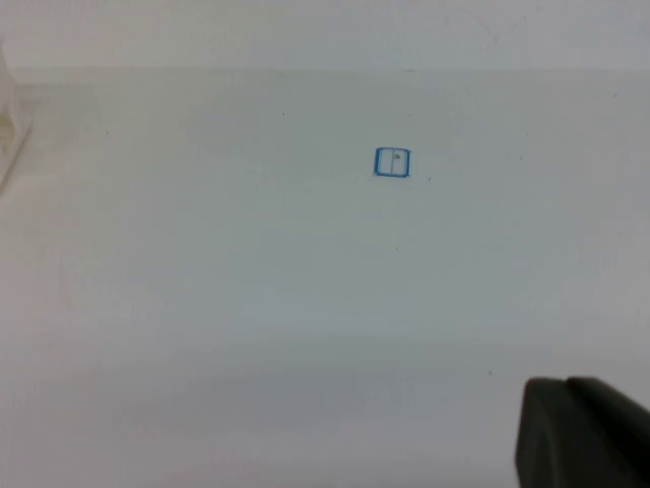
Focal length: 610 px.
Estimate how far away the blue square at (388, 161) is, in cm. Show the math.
Actual size ≈ 2.0 cm
Opposite edges: (375, 160), (409, 163)
Size in pixels = sqrt((409 - 375)^2 + (163 - 160)^2) = 34 px
Distance = focal length * actual size / size in pixels = 610 * 2.0 / 34 = 35.9 cm
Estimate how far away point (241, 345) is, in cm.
26.3
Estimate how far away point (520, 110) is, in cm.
40.7
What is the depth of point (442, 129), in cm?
38.8
